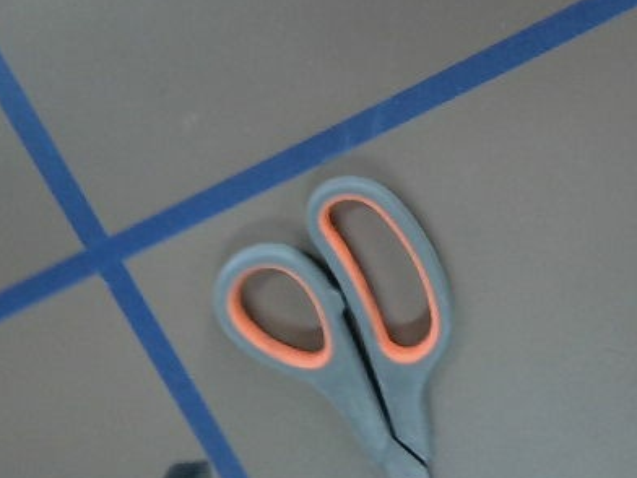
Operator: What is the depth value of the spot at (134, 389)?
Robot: 29.4 centimeters.
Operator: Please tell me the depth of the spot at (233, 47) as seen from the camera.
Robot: 25.5 centimeters.
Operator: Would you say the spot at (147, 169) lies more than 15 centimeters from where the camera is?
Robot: Yes.
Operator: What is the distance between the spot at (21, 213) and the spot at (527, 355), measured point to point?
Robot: 18.9 centimeters.
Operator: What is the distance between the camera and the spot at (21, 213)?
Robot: 28.2 centimeters.
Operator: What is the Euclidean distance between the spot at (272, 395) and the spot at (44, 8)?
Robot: 15.8 centimeters.
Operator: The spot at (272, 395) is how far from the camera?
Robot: 28.6 centimeters.
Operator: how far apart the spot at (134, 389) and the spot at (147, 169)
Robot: 8.5 centimeters.
